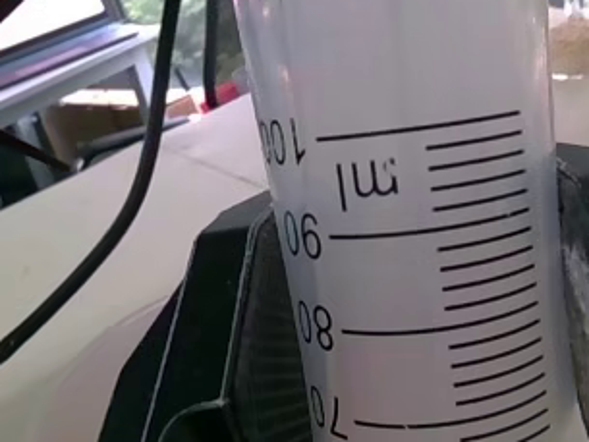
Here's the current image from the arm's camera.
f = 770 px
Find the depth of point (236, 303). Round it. approx. 3 inches
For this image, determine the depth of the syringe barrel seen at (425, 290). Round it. approx. 3 inches
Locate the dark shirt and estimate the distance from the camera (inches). This image doesn't seem to have a dark shirt in it.
